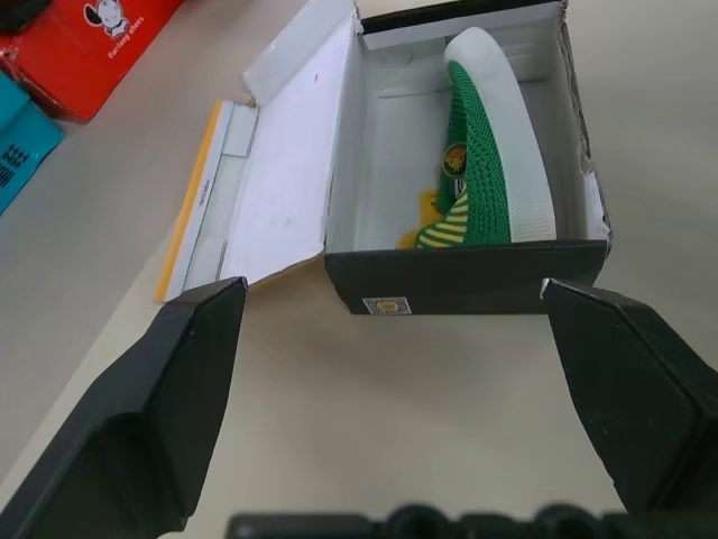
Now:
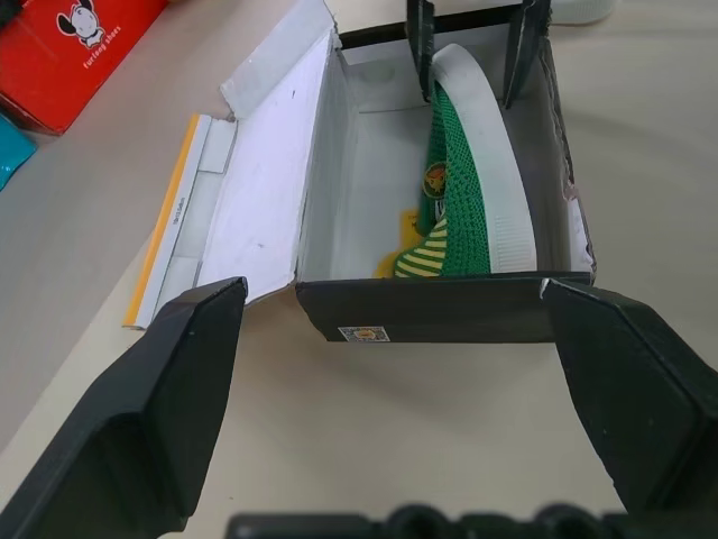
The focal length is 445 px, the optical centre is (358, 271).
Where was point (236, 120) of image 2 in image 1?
[257, 106]
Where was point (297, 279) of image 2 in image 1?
[326, 250]
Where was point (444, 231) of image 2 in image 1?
[465, 207]
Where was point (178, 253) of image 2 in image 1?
[205, 232]
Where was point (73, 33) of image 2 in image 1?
[99, 23]
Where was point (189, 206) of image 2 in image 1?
[214, 187]
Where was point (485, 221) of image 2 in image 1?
[505, 195]
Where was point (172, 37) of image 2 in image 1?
[193, 27]
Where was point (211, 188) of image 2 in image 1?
[235, 170]
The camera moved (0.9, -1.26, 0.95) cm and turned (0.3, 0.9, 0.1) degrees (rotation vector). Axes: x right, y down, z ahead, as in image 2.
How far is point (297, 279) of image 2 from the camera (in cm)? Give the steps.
Match in image 1: (326, 250)
Lens distortion: small
Corrected for the turn = (326, 250) rotated by (-0.3, -0.9, -0.1) degrees = (319, 252)
Shift in y = 252 - 279 = -27 px
Pixels from centre = 252 - 271 = -19 px
Depth = (focal length * move down - pixels from centre * move ahead) / shift = (445 * (-1.26) - (-19) * 0.95) / (-27) = (-560.7 - (-18.05)) / (-27) = -542.65 / (-27) = 20.1 cm
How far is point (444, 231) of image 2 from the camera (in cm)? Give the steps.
Match in image 1: (465, 207)
Lens distortion: small
Corrected for the turn = (465, 207) rotated by (-0.3, -0.9, -0.1) degrees = (457, 209)
Shift in y = 209 - 231 = -22 px
Pixels from centre = 209 - 271 = -62 px
Depth = (focal length * move down - pixels from centre * move ahead) / shift = (445 * (-1.26) - (-62) * 0.95) / (-22) = (-560.7 - (-58.9)) / (-22) = -501.8 / (-22) = 22.8 cm
